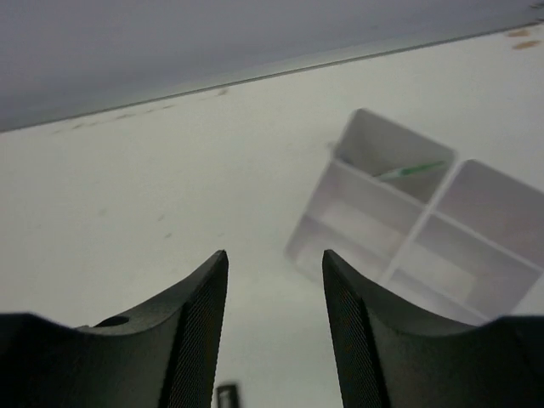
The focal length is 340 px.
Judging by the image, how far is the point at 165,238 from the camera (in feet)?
1.420

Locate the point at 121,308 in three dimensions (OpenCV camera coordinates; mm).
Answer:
(-199, 126, 418)

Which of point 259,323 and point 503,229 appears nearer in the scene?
point 503,229

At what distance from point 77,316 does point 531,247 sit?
0.497 meters

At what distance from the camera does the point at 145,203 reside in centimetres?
45.1

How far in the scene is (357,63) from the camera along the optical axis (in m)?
0.454

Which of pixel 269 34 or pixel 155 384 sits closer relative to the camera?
pixel 155 384

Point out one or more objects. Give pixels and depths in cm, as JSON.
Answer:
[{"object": "tray", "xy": [416, 230], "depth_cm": 27.8}, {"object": "green pen", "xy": [411, 171], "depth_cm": 29.4}]

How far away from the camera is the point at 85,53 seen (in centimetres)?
44.1

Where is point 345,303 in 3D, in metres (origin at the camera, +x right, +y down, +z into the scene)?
(0.020, 0.028, 0.098)

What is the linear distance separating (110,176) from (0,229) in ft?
0.596

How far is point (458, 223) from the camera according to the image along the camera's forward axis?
0.268 m

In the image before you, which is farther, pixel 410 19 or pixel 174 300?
pixel 410 19

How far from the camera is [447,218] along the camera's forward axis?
270mm

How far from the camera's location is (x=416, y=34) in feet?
1.530

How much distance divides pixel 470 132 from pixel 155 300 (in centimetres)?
42.9

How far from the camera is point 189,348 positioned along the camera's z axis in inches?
3.32

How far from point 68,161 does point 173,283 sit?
25.3 centimetres
